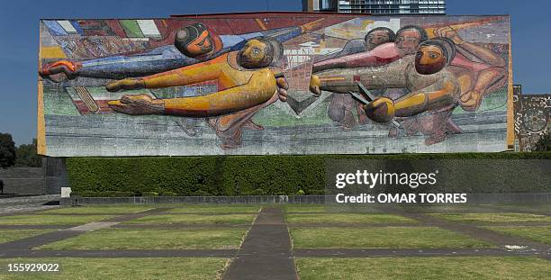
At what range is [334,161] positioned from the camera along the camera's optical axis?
113ft

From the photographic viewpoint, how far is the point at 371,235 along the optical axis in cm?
1383

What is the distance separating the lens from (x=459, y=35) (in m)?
40.3

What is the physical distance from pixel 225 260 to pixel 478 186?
27.3 meters

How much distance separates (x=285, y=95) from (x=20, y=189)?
40.2 meters

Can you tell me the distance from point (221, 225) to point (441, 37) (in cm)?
2968

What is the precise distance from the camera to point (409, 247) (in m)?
11.7

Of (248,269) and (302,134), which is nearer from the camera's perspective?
(248,269)

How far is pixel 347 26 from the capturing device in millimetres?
40281

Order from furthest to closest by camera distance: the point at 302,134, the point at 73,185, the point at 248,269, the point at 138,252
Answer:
the point at 302,134
the point at 73,185
the point at 138,252
the point at 248,269

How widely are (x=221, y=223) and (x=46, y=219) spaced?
8.24m

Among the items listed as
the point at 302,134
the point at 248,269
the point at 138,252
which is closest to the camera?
the point at 248,269

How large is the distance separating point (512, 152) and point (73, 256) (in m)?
32.1

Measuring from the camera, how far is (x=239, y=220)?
19328 mm

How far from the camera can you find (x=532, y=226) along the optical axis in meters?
16.2

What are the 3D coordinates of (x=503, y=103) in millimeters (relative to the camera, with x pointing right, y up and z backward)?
(18288, 2886, -40125)

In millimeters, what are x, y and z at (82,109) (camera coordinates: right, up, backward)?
(-15161, 2403, -39312)

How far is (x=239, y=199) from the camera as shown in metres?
32.2

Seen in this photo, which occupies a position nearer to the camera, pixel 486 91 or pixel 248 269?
pixel 248 269

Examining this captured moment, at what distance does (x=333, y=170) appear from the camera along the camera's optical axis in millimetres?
34312

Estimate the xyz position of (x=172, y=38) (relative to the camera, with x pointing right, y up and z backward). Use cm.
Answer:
(-820, 809, -3981)

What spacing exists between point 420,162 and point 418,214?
14.1 metres
